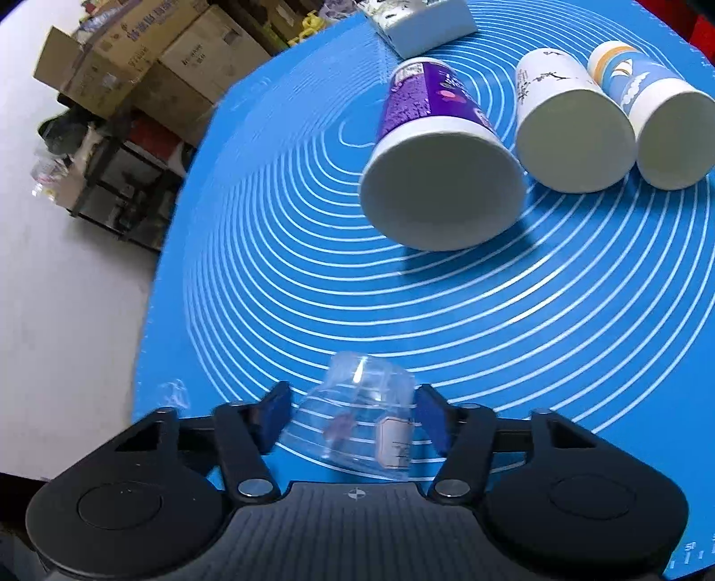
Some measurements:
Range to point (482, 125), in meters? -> 0.119 meters
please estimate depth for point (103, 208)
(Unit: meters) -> 0.954 meters
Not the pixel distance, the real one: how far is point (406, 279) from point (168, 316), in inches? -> 11.0 inches
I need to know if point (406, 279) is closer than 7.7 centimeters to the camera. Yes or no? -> no
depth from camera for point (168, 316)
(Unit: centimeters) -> 33.6 centimeters
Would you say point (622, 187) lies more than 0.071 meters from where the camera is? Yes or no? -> yes
